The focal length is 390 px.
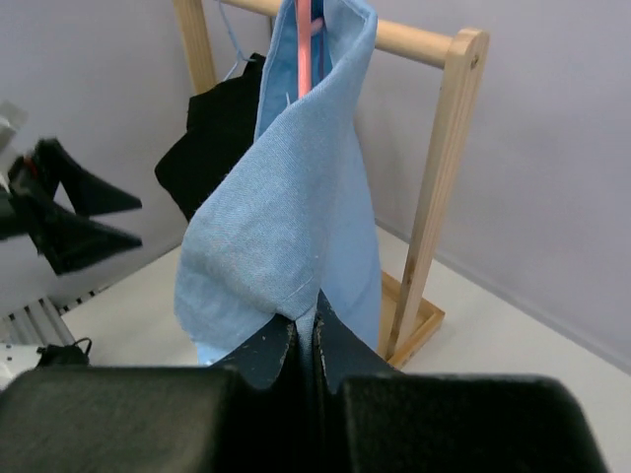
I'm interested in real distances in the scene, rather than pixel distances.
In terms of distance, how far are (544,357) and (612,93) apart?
0.48 m

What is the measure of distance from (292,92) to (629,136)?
613mm

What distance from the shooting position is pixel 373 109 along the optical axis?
87.0 cm

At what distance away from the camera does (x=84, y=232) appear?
38.7 cm

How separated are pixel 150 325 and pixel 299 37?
794 millimetres

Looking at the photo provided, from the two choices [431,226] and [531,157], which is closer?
[431,226]

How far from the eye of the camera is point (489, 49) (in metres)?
0.63

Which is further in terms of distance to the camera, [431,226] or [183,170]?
[183,170]

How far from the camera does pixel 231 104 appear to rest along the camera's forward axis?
2.007ft

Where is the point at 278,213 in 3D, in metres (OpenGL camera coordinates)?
(-0.010, 0.007, -0.102)

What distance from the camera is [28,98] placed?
659 mm

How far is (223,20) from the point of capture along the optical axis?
835 millimetres

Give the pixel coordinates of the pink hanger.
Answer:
(304, 44)

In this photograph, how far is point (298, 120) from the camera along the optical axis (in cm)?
9.7

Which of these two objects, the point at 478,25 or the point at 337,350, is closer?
the point at 337,350

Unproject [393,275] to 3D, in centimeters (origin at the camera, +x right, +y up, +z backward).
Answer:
(18.2, -8.3, -89.7)

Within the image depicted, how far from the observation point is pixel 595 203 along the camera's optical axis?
24.91 inches

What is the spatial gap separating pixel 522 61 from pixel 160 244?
88.1 cm
